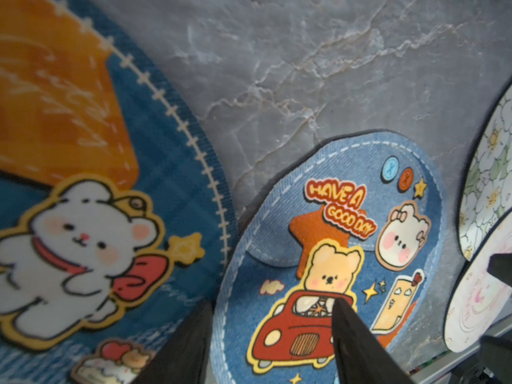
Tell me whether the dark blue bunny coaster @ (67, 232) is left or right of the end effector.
left
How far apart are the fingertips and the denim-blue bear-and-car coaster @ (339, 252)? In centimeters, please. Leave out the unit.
5.2
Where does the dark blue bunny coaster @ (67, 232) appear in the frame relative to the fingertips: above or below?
above
